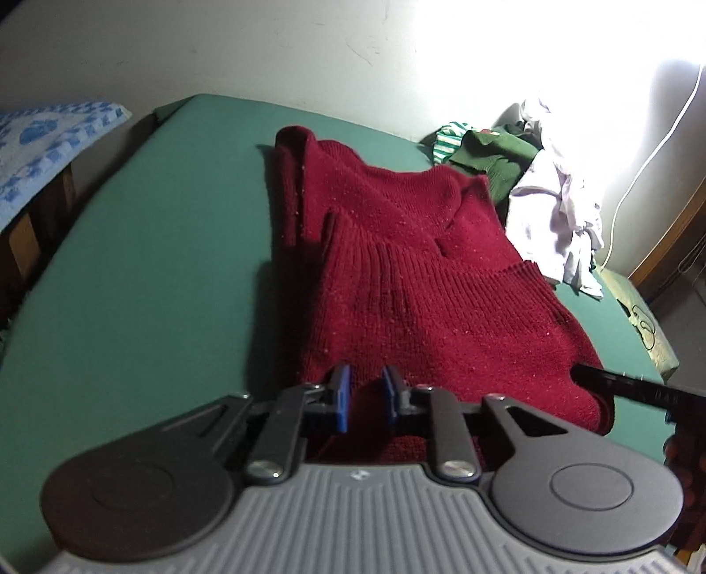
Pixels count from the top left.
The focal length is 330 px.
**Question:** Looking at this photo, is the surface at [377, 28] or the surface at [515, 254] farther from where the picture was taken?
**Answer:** The surface at [377, 28].

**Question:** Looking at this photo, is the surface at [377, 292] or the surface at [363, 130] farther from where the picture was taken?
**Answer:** The surface at [363, 130].

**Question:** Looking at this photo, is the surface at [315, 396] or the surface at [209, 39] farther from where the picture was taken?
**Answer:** The surface at [209, 39].

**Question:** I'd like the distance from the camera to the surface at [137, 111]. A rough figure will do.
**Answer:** Around 43 centimeters.

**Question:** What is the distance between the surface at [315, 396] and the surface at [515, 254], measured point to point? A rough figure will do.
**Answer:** Around 32 centimeters.

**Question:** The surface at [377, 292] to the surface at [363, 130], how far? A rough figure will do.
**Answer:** Around 45 centimeters.

